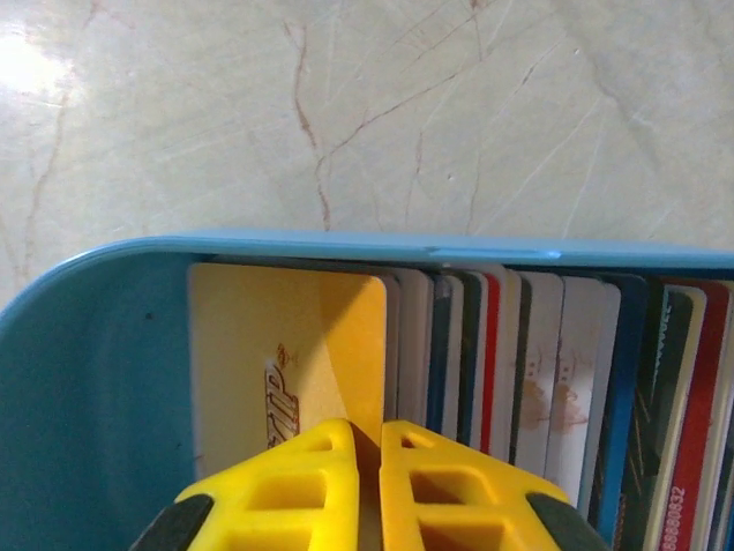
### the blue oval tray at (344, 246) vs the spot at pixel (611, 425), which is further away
spot at pixel (611, 425)

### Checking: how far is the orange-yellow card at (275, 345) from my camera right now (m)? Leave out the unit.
0.101

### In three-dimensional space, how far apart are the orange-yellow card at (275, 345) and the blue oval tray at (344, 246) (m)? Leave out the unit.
0.033

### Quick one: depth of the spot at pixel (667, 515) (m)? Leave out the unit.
0.115

